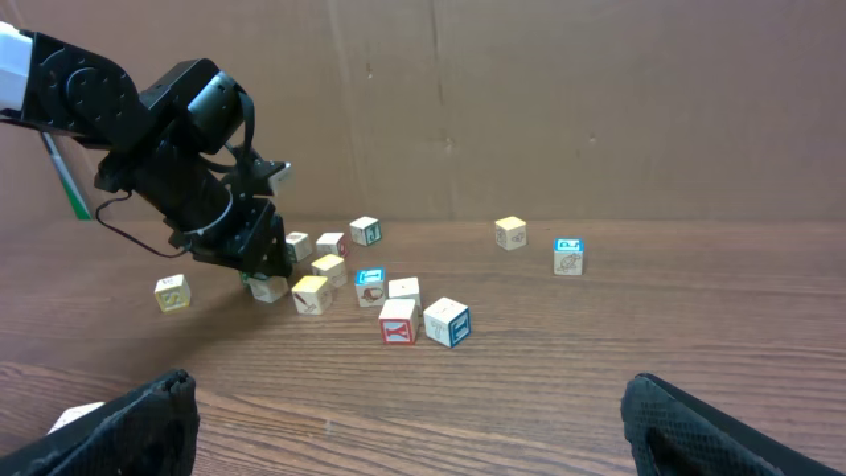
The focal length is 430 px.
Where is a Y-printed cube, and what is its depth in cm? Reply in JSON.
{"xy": [447, 312], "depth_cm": 38.7}
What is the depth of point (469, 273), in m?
0.506
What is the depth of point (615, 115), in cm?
53.0
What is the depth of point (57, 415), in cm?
37.2
